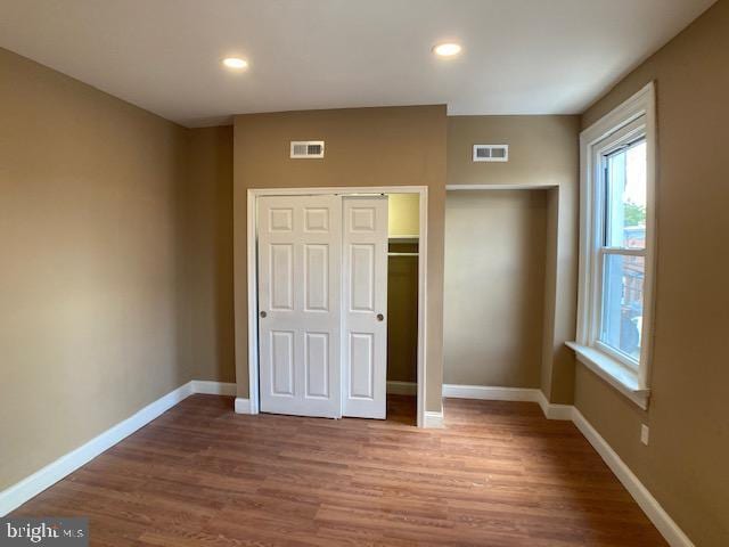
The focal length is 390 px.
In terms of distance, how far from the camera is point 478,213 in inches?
148

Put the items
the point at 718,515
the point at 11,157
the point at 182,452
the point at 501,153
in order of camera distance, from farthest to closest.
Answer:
the point at 501,153
the point at 182,452
the point at 11,157
the point at 718,515

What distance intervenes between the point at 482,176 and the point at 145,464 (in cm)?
345

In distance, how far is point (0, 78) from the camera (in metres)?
2.19

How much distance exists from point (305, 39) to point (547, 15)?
123cm

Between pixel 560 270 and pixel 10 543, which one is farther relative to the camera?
pixel 560 270

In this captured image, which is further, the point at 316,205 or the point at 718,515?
the point at 316,205

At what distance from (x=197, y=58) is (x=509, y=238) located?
2.93m

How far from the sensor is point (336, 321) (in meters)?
3.40

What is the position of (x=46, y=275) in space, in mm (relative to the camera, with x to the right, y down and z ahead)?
(-2003, 11, 2459)

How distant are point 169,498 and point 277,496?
2.12ft

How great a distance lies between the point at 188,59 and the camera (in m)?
2.36

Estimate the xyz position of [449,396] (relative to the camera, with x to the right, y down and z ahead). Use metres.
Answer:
(0.85, 1.23, 3.94)

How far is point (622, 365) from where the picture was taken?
9.10 ft

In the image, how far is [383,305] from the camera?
11.1 ft

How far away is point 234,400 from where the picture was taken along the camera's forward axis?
3846 mm

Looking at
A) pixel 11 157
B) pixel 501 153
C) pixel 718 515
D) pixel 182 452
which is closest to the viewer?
pixel 718 515

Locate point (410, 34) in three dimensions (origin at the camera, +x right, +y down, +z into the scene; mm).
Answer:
(245, -1265, 2072)

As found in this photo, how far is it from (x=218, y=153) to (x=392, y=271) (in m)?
2.07

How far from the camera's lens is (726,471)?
1.69 metres

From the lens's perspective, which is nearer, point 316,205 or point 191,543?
point 191,543

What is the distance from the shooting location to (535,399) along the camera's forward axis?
383cm

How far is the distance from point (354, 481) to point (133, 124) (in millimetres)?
3188
